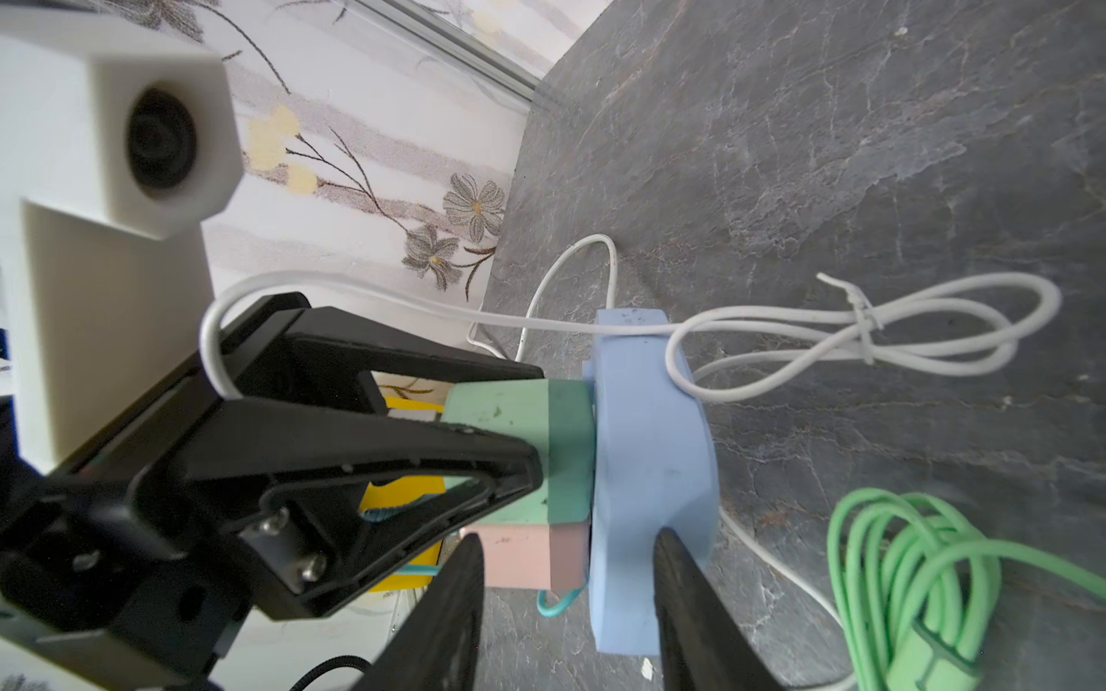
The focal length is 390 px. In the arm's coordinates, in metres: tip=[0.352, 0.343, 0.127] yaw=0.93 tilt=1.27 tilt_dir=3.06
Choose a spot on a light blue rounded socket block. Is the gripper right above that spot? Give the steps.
Light blue rounded socket block: at (654, 447)
Where the gripper would land: (601, 557)
Gap right in the picture ≈ 0.017 m
Gap up in the picture ≈ 0.024 m
Picture right, in the arm's axes = (cos(yaw), sin(yaw)) = (cos(0.93), sin(0.93)) = (0.598, 0.802)
Picture up, in the arm's axes = (-sin(yaw), cos(yaw)) = (-0.802, 0.598)
Move = gap right × picture right + gap up × picture up = 0.017 × (0.598, 0.802) + 0.024 × (-0.802, 0.598) = (-0.009, 0.028) m
Goal = tip + move = (0.352, 0.343) + (-0.009, 0.028) = (0.343, 0.371) m
Distance to move = √((-0.009)² + 0.028²) = 0.029 m
Lined up (within 0.02 m)? 0.029 ≥ 0.02, so no
